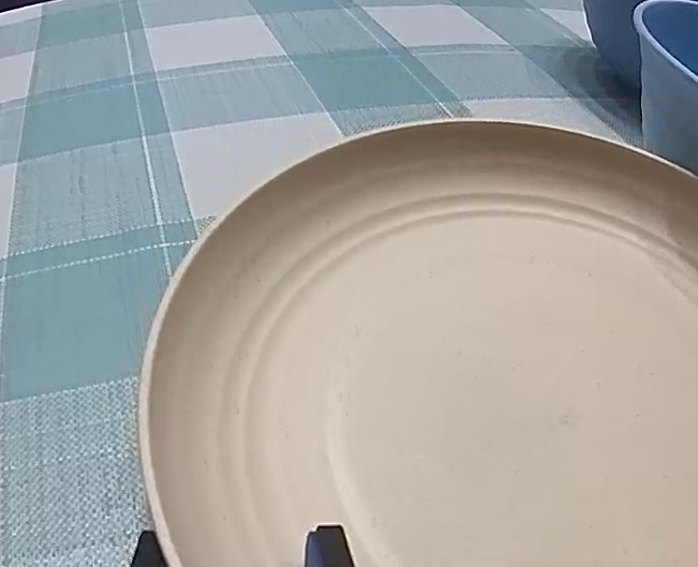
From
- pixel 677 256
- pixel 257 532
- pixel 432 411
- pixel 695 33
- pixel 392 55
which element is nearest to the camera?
pixel 257 532

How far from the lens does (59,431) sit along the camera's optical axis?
0.572ft

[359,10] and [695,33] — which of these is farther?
[359,10]

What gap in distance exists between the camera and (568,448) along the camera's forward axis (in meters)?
0.155

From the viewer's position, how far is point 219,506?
12.5 cm

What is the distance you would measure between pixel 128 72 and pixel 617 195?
27.3 cm

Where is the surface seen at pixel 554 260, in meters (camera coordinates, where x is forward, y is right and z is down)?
(0.196, 0.063, -0.008)

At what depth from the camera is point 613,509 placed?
0.476ft

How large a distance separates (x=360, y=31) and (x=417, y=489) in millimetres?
335

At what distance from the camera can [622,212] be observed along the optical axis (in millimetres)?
204

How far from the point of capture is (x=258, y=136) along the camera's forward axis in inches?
11.76

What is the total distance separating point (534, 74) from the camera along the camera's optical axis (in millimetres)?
378

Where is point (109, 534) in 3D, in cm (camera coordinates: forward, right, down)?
(15.2, -6.1, 6.4)

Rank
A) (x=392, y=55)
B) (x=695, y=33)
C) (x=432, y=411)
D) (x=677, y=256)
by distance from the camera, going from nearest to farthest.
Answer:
(x=432, y=411), (x=677, y=256), (x=695, y=33), (x=392, y=55)

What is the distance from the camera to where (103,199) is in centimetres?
25.8

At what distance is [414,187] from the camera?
0.202m

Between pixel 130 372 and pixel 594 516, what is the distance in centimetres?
13.9

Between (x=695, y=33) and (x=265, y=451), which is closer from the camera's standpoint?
(x=265, y=451)

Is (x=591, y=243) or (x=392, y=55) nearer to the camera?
(x=591, y=243)

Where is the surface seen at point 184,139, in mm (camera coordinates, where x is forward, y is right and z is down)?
(295, -74, -68)

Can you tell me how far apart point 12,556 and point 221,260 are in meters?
0.095

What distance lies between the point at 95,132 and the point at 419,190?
0.178 metres

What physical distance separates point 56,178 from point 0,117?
8.5 cm
